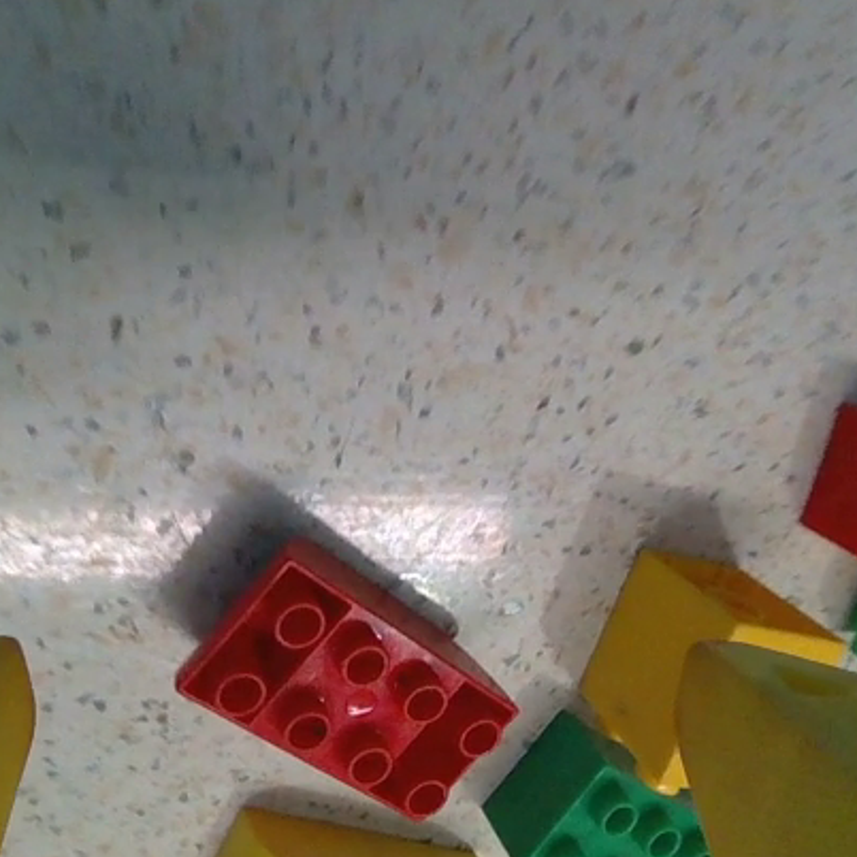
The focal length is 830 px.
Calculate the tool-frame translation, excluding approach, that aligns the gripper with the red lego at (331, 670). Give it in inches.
Left: 0.1 inches, down: 1.7 inches.
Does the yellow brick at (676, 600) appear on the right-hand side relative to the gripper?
Yes.
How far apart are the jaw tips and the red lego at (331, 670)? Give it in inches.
2.4 inches.
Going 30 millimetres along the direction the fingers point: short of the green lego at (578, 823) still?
Yes.
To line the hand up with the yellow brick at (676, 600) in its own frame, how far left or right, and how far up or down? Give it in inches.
Right: 2.7 inches, down: 1.9 inches.
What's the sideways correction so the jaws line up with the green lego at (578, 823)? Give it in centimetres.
Right: 5.1 centimetres.
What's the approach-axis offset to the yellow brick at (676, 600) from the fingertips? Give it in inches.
2.7 inches.
